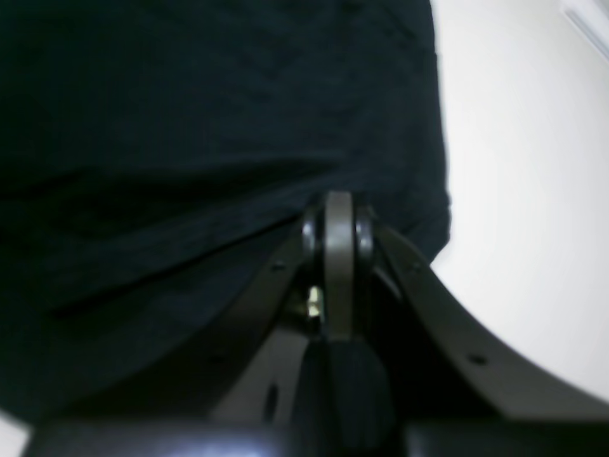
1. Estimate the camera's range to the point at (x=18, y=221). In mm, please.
187 millimeters, roughly.
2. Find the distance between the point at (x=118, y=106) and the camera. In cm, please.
Close to 21.6 centimeters.
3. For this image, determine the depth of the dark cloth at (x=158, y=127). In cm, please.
About 22.1 centimeters from the camera.
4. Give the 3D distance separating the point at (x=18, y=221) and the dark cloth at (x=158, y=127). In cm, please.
It's about 8.5 centimeters.
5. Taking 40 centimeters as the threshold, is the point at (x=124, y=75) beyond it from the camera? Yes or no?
no
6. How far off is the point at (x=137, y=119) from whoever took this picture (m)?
Somewhere near 0.218 meters.
